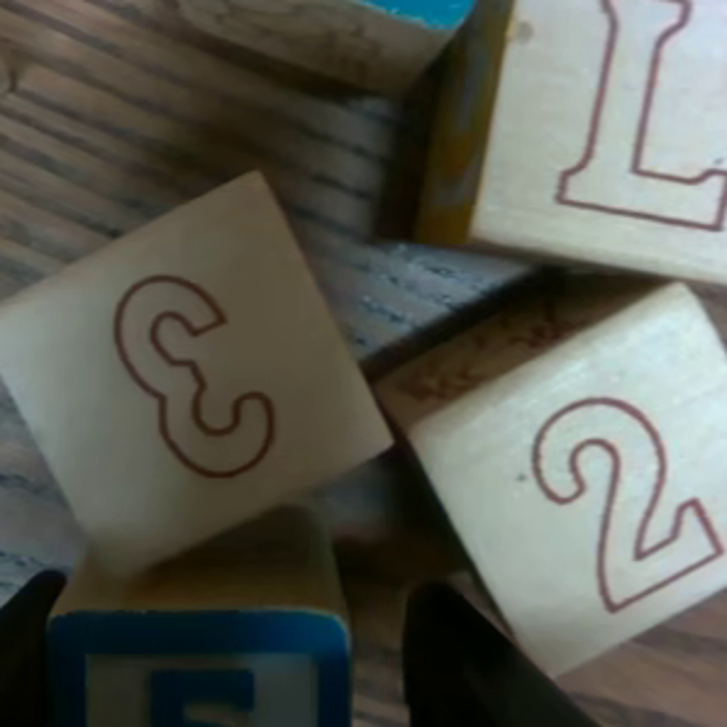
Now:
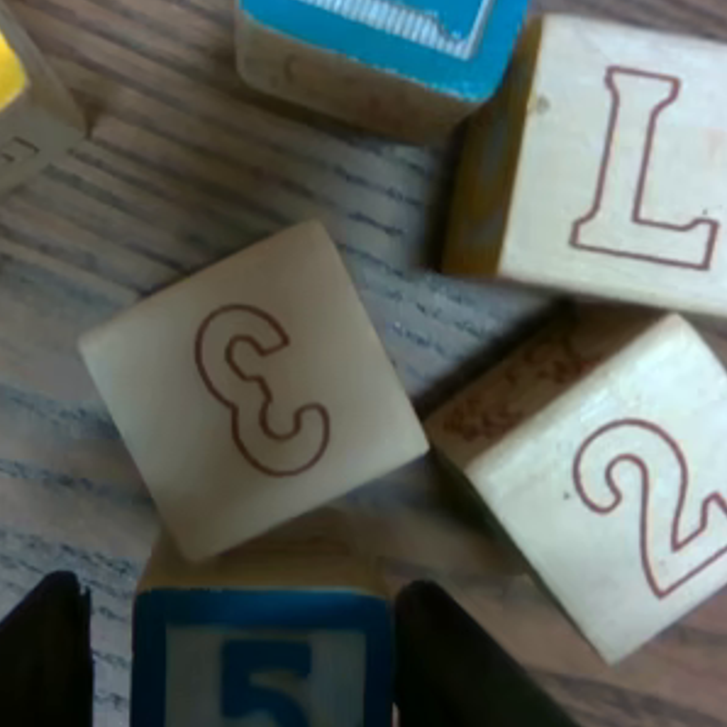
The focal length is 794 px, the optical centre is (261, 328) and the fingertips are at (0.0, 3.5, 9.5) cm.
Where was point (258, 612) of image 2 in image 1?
[190, 637]
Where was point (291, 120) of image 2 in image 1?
[245, 68]
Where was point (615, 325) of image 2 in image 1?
[608, 291]
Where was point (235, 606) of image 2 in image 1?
[163, 630]
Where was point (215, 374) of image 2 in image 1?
[139, 358]
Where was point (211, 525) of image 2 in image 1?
[137, 535]
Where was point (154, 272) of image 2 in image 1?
[90, 242]
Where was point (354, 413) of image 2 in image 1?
[304, 403]
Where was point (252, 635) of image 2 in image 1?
[184, 664]
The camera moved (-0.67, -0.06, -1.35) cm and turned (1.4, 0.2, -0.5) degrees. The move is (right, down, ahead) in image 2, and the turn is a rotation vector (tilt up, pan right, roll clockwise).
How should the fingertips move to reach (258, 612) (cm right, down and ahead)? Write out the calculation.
In image 1: (190, 637)
Lens distortion: small
Without the rotation = (190, 637) rotated by (-1.4, -0.2, 0.5) degrees = (184, 659)
Shift in x = 184 - 258 = -74 px
Pixels from centre = 184 - 261 = -77 px
Depth = (focal length * move right - pixels from centre * move ahead) / shift = (794 * (-0.67) - (-77) * (-1.35)) / (-74) = (-531.98 - 103.95) / (-74) = -635.93 / (-74) = 8.6 cm
Right of the camera = (x - centre x) * depth / focal length = (258 - 261) * 8.6 / 794 = 0.0 cm
Down from the camera = (y - centre y) * depth / focal length = (612 - 328) * 8.6 / 794 = 3.1 cm
From the fingertips = (right, down, depth) - fingertips = (0.0, 3.1, 8.6) - (0.0, 3.5, 9.5) = (0.0, -0.4, -0.9) cm
Would closing now pinch that exact spot? yes
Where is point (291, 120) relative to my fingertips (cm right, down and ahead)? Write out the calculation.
In image 1: (245, 68)
Lens distortion: small
Without the rotation = (245, 68) rotated by (-1.4, -0.2, 0.5) degrees = (245, 89)
Shift in x = 245 - 291 = -46 px
Pixels from centre = 245 - 261 = -16 px
Depth = (focal length * move right - pixels from centre * move ahead) / shift = (794 * (-0.67) - (-16) * (-1.35)) / (-46) = (-531.98 - 21.6) / (-46) = -553.58 / (-46) = 12.0 cm
Right of the camera = (x - centre x) * depth / focal length = (291 - 261) * 12.0 / 794 = 0.5 cm
Down from the camera = (y - centre y) * depth / focal length = (120 - 328) * 12.0 / 794 = -3.1 cm
From the fingertips = (right, down, depth) - fingertips = (0.5, -3.1, 12.0) - (0.0, 3.5, 9.5) = (0.5, -6.6, 2.5) cm
Would closing now pinch that exact spot? no
